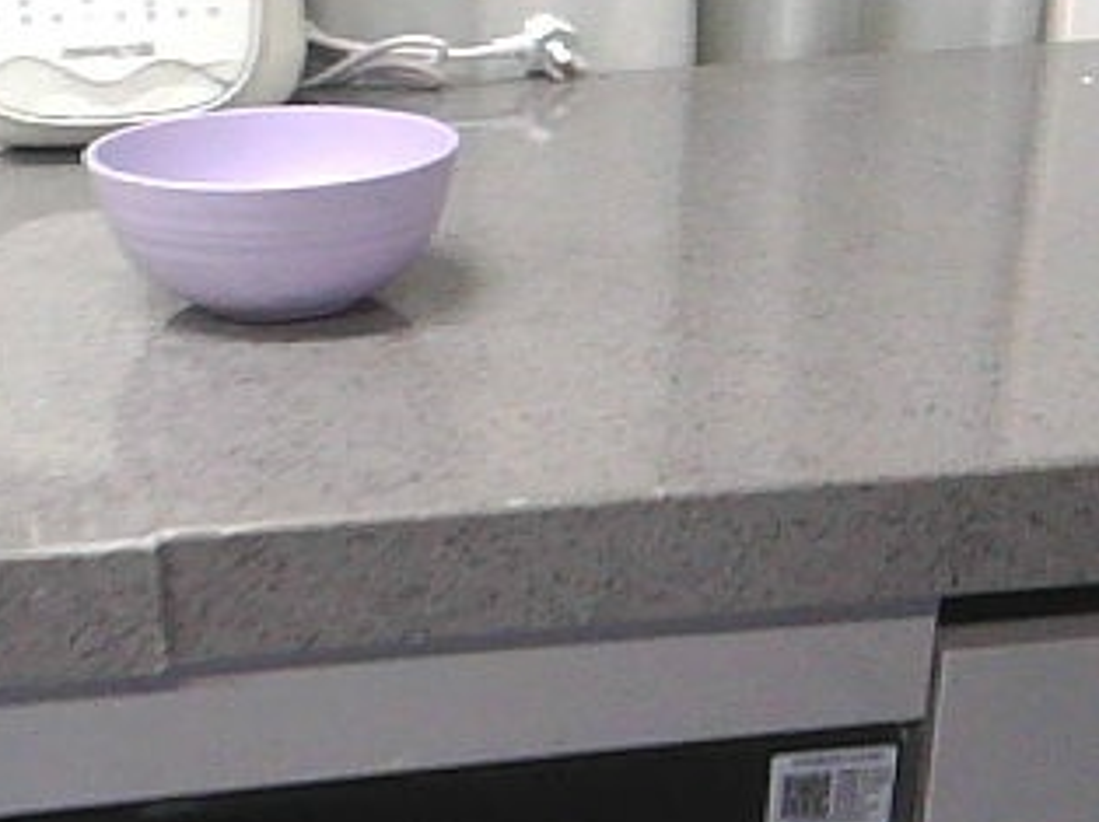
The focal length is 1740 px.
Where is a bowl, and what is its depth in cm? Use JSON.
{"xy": [271, 215], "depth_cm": 58.1}
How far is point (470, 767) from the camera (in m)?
0.52
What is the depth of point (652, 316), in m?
0.63
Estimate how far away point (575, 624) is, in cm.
49.6
